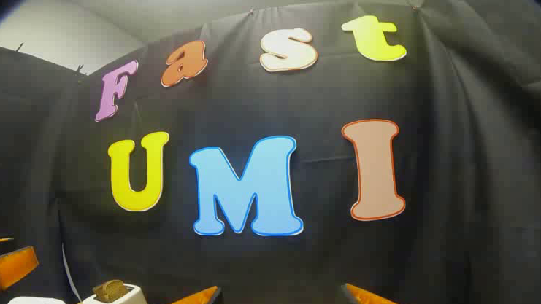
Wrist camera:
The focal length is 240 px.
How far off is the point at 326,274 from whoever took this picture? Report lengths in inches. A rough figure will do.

22 inches

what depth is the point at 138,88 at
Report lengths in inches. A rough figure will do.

34 inches

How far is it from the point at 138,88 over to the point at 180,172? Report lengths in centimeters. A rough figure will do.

50 centimeters

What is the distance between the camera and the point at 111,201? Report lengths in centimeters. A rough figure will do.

78 centimeters

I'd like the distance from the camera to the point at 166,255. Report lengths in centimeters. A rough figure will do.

68 centimeters

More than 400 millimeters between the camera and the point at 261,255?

yes

